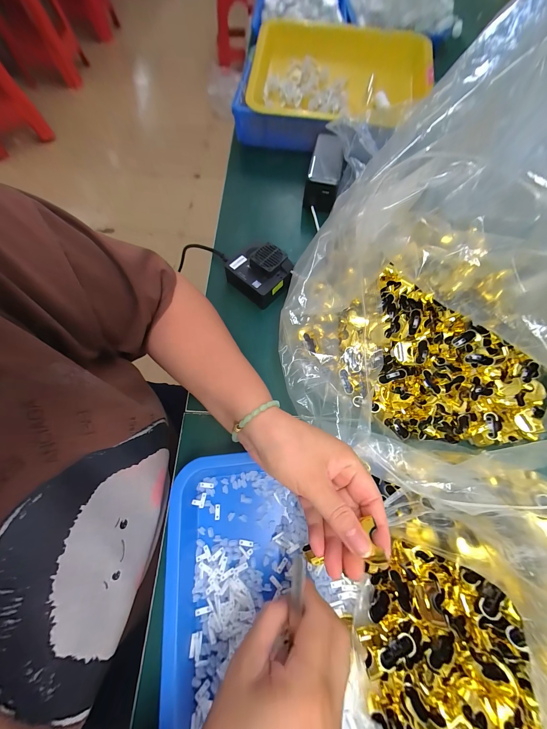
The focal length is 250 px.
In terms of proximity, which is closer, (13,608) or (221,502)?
(13,608)

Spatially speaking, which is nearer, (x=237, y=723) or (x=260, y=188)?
(x=237, y=723)

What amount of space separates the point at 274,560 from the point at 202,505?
90 mm

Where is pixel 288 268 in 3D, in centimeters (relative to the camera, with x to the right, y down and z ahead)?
(2.1, -13.3, 34.3)

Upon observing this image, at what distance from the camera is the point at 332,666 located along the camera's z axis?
0.530ft

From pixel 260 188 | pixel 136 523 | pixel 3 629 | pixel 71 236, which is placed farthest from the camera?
pixel 260 188

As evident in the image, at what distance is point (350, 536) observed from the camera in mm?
179

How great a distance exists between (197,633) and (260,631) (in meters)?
0.092

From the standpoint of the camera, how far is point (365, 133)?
382mm

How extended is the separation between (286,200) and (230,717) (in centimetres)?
65.0

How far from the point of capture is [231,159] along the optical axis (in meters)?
0.476

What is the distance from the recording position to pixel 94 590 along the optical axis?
0.180 m

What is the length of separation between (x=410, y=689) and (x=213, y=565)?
180mm

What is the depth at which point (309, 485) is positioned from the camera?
0.194 metres

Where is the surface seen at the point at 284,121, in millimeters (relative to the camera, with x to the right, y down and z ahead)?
(20, -438, 447)

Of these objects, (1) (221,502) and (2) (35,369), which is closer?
(2) (35,369)

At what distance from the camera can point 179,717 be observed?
0.199m

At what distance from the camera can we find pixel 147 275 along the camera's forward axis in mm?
242

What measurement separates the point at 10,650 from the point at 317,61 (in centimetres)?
88.9

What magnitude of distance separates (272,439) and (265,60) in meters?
0.660

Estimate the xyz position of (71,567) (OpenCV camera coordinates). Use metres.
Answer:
(-0.139, 0.140, 0.171)

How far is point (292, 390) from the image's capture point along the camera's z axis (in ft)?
0.888

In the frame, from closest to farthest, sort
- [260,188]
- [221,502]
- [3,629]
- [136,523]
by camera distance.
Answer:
[3,629] → [136,523] → [221,502] → [260,188]
